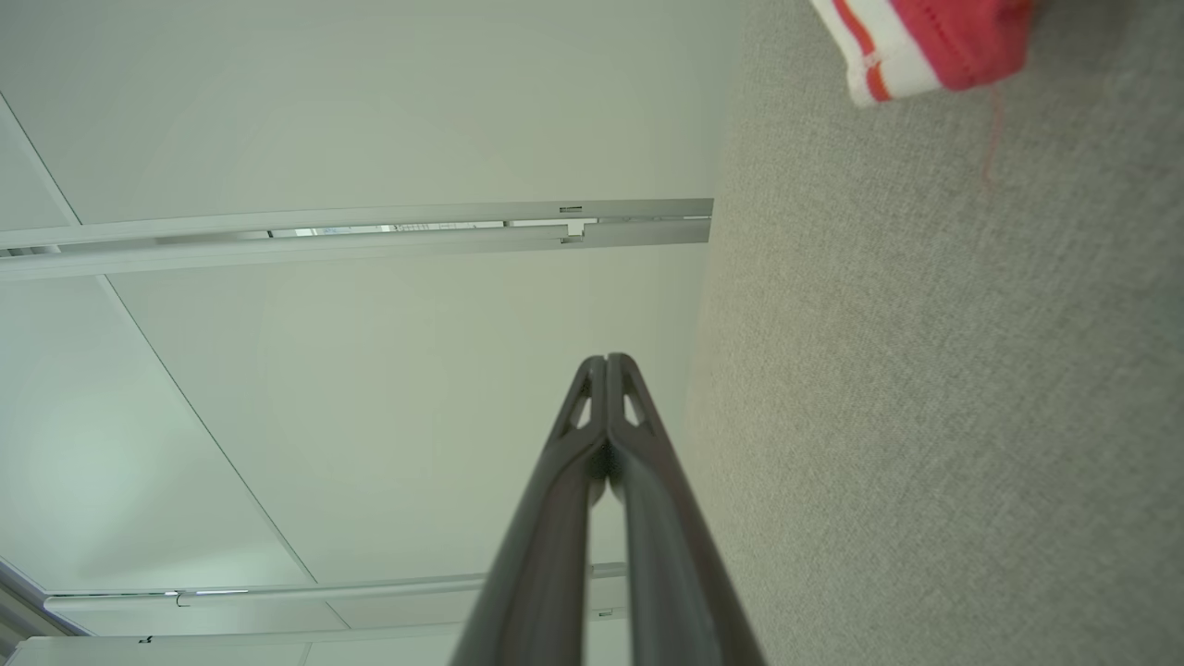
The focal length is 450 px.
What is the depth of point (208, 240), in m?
0.616
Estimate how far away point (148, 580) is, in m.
1.046
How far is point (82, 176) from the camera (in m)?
0.567
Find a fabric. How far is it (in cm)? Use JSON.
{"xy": [918, 44], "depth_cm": 9.8}
